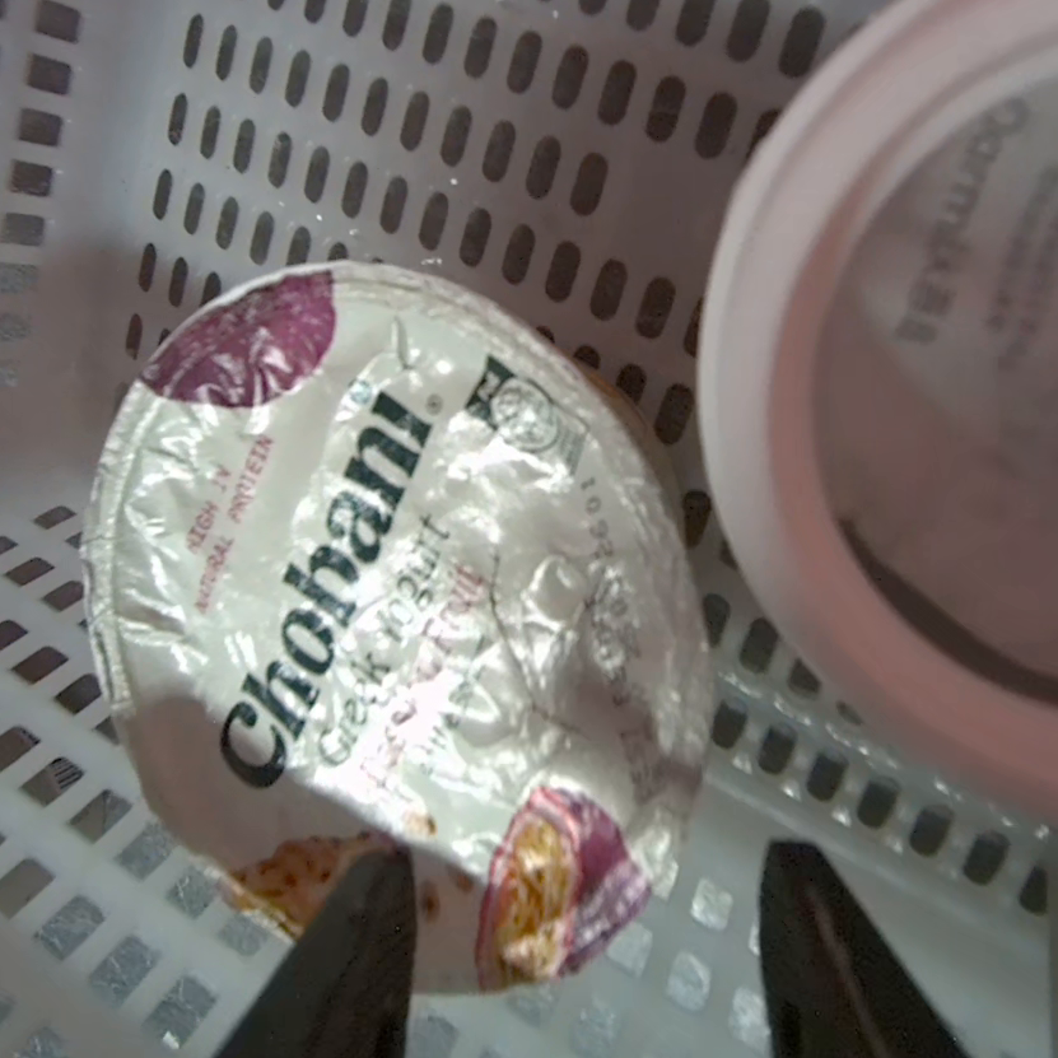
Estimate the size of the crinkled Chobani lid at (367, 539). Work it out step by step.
True span ≈ 9.4 cm
Endpoints: (282, 271), (509, 987)
Span in pixels = √((509 − 282)² + (987 − 271)²) = 751 px
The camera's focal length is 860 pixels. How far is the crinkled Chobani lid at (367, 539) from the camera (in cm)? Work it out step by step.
Depth = focal length × true span ÷ span in pixels = 860 × 9.4 ÷ 751 = 10.8 cm
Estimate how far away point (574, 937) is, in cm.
11.1
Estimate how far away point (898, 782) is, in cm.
15.4
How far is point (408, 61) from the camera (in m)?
0.168
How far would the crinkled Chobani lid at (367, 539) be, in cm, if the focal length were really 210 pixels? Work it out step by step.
Depth = focal length × true span ÷ span in pixels = 210 × 9.4 ÷ 751 = 2.6 cm
